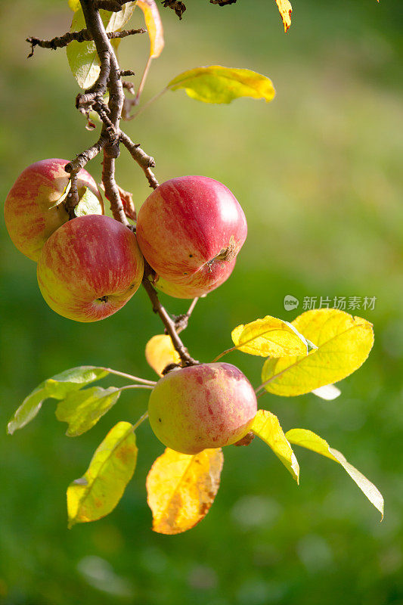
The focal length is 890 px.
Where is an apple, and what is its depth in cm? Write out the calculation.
Pixel: (191, 234)
Opposite edges: (185, 297), (196, 176)
Size in pixels = sqrt((196 - 185)^2 + (297 - 176)^2) = 121 px
True size: about 6.9 cm
Distance = focal length * true size / size in pixels = 890 * 6.9 / 121 = 50.8 cm
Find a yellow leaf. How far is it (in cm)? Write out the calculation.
Pixel: (326, 358)
Opposite edges: (267, 390), (368, 321)
Size in pixels = sqrt((368 - 267)^2 + (390 - 321)^2) = 122 px
True size: about 7.6 cm
Distance = focal length * true size / size in pixels = 890 * 7.6 / 122 = 55.4 cm
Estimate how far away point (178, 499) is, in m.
0.576
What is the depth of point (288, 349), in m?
0.509
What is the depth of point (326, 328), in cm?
55.4
